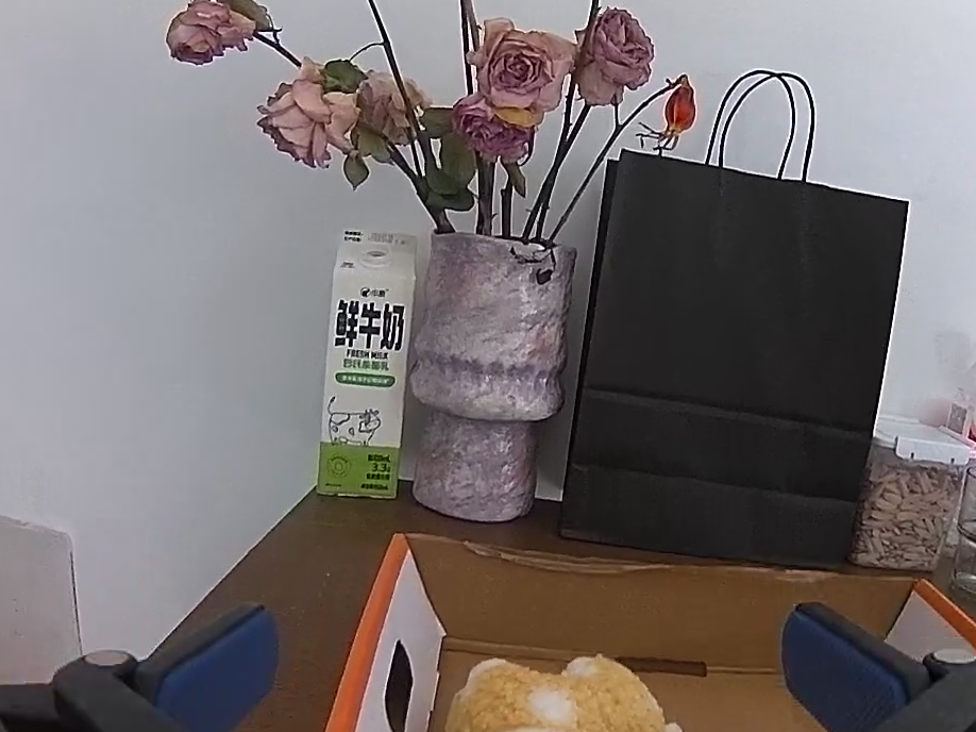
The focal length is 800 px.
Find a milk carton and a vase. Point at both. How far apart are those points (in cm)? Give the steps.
Milk carton: at (375, 266), depth: about 66.0 cm
Vase: at (487, 358), depth: about 63.7 cm
Difference in the image plane: about 12.6 cm
Depth difference = 66.0 - 63.7 = 2.3 cm
Straight-line distance = sqrt(difference in the image plane^2 + depth difference^2) = sqrt(12.6^2 + 2.3^2) = 12.8 cm
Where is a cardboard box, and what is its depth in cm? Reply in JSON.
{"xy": [700, 631], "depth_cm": 46.0}
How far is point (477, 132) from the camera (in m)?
0.532
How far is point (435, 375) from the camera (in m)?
0.654
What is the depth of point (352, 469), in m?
0.689
